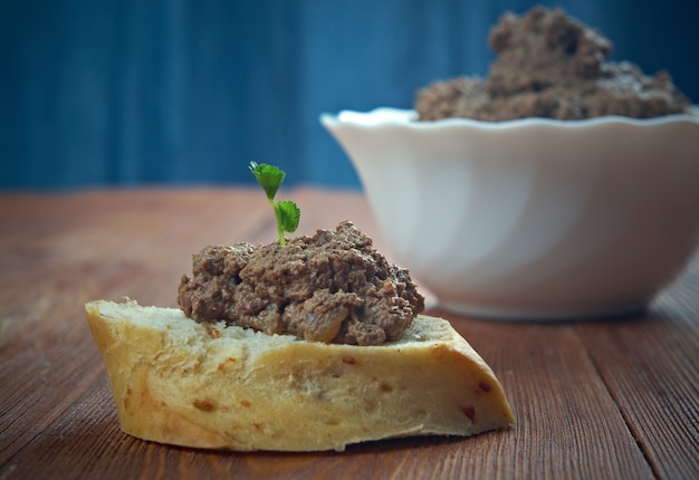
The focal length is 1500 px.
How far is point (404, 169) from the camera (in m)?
0.513
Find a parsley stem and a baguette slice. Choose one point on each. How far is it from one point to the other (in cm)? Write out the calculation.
Parsley stem: at (278, 222), depth: about 38.1 cm
Baguette slice: at (286, 383), depth: about 36.0 cm
Difference in the image plane: about 3.9 cm
Depth difference = 38.1 - 36.0 = 2.1 cm
Straight-line distance = sqrt(difference in the image plane^2 + depth difference^2) = sqrt(3.9^2 + 2.1^2) = 4.4 cm
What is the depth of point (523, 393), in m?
0.408
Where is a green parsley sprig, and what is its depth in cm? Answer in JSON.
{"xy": [281, 207], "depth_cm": 38.0}
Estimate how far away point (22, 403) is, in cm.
39.8
